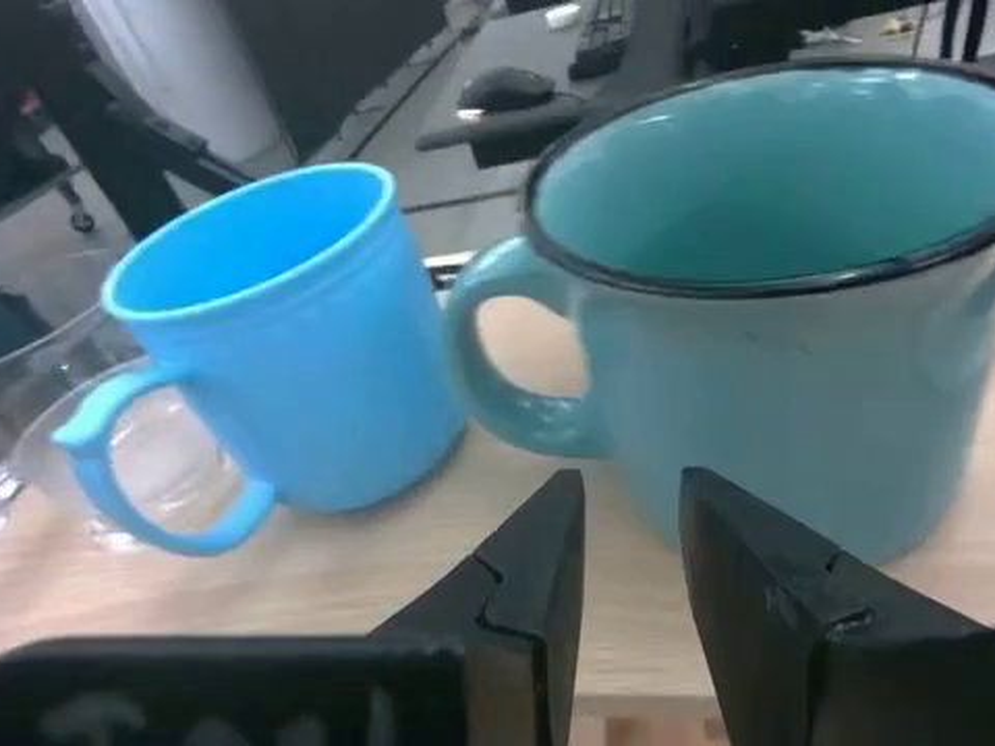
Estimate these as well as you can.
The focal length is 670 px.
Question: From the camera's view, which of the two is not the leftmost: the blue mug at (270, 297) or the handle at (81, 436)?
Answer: The blue mug

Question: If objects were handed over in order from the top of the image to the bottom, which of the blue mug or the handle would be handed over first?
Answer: The blue mug

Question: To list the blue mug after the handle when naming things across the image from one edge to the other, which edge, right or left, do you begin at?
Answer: Left

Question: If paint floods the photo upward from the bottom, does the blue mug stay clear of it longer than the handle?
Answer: Yes

